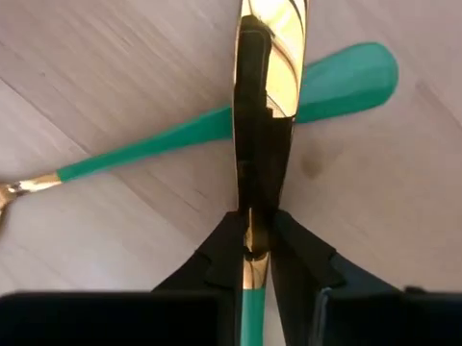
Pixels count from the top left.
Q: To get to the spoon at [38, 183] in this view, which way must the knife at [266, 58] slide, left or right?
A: Left.
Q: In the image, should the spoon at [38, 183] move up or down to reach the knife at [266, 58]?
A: Up.
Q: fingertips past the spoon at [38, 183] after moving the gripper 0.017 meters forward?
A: Yes.
